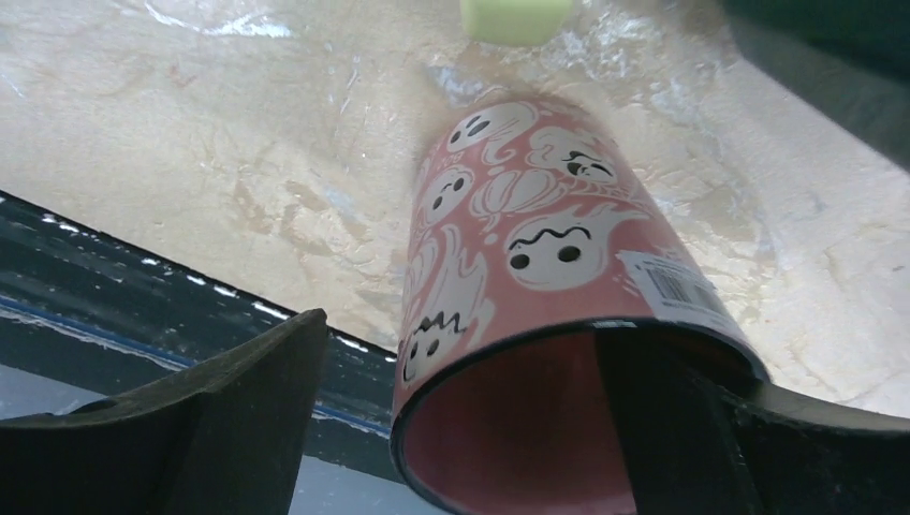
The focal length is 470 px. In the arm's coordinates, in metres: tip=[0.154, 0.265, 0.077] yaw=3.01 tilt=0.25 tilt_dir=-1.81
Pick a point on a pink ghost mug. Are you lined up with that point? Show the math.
Pink ghost mug: pixel (551, 263)
Spot straight below the gripper: (454, 234)
Error right in the picture ≈ 0.018 m
Error up in the picture ≈ 0.051 m, after correcting for the viewing angle (in raw pixels, the point is below the landing spot)
Picture right, in the arm's axes = (cos(yaw), sin(yaw)) = (cos(3.01), sin(3.01)) = (-0.991, 0.131)
Picture up, in the arm's axes = (-sin(yaw), cos(yaw)) = (-0.131, -0.991)
Move = error right × picture right + error up × picture up = 0.018 × (-0.991, 0.131) + 0.051 × (-0.131, -0.991) = (-0.025, -0.048) m
Goal = tip + move = (0.154, 0.265) + (-0.025, -0.048) = (0.129, 0.217) m
Distance to move = √((-0.025)² + (-0.048)²) = 0.054 m
Lined up (within 0.02 m)? 0.054 ≥ 0.02, so no
